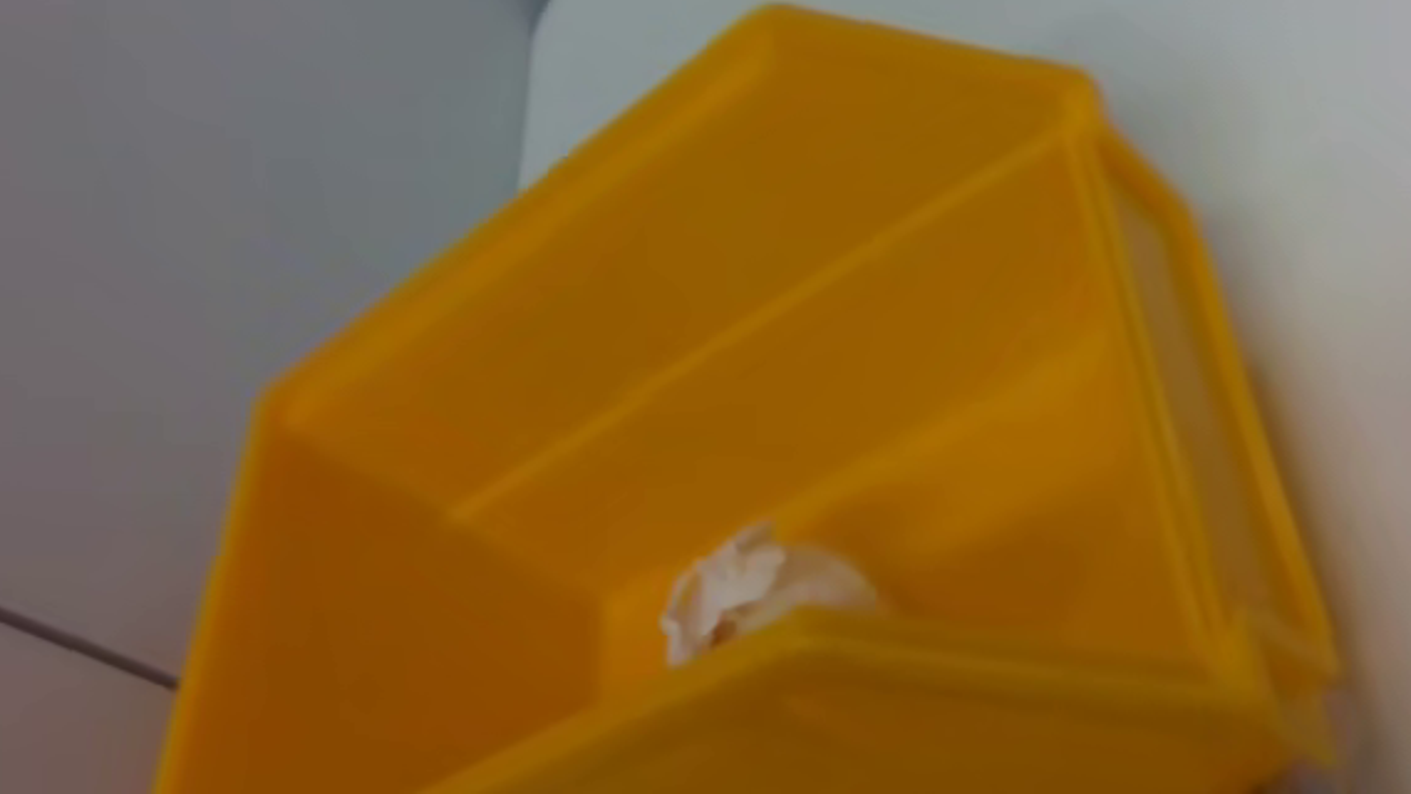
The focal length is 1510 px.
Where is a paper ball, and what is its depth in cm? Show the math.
Position in the image: (757, 594)
Endpoints: (666, 610), (842, 558)
Size in the image = sqrt((842 - 666)^2 + (610 - 558)^2) = 184 px
Real size: about 4.0 cm
Depth = focal length * real size / size in the image = 1510 * 4.0 / 184 = 32.8 cm
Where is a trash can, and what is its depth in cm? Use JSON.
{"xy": [732, 249], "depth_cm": 34.1}
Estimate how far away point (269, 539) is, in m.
0.37
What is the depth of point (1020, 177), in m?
0.32
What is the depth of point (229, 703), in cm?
33.6
